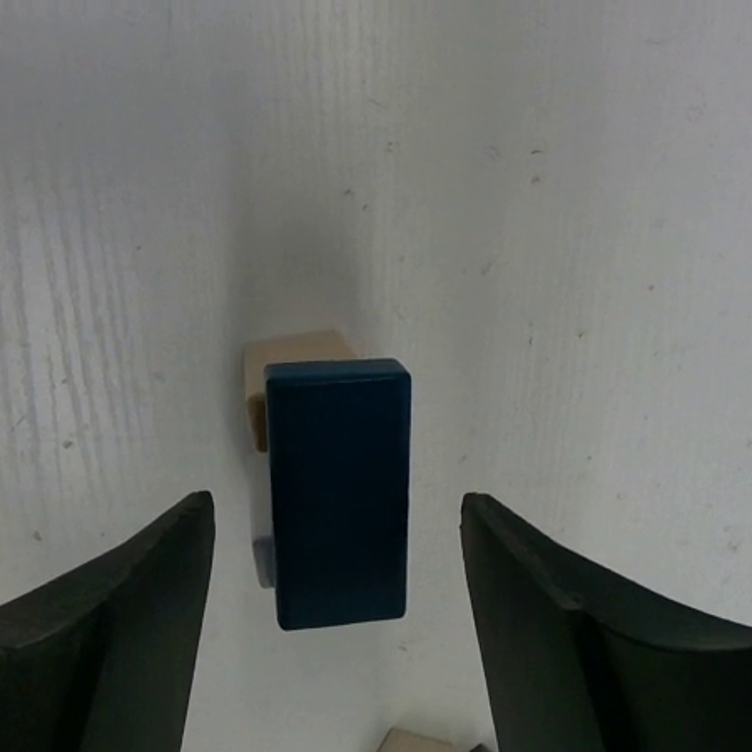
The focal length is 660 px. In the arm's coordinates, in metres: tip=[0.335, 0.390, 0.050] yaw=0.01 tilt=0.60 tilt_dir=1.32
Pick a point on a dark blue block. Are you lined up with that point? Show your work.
Dark blue block: pixel (338, 490)
Where the gripper would land if lowered vertically: (343, 490)
Gap right in the image ≈ -0.002 m
Gap up in the image ≈ 0.005 m
Image right, in the arm's axes = (cos(yaw), sin(yaw)) = (cos(0.01), sin(0.01)) = (1.000, 0.010)
Image up, in the arm's axes = (-sin(yaw), cos(yaw)) = (-0.010, 1.000)
Move = gap right · image right + gap up · image up = -0.002 · (1.000, 0.010) + 0.005 · (-0.010, 1.000) = (-0.002, 0.005) m
New position = tip + move = (0.335, 0.390) + (-0.002, 0.005) = (0.333, 0.395) m
Distance to move = √((-0.002)² + 0.005²) = 0.005 m
Lined up (within 0.02 m)? 0.005 < 0.02, so yes
